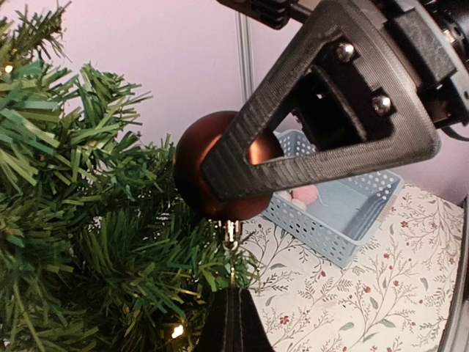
Operator: Using camera axes x right, y down, z forward, what displacement in millimetres would take the gripper's fingertips to the dark red bauble?
Robot: [-12, -64, -4]
Operator: Assuming camera axes x right, y down, z forward, what's the position vector of the pink pompom with respect to the gripper fingertips, in millimetres?
Robot: [144, -11, 376]
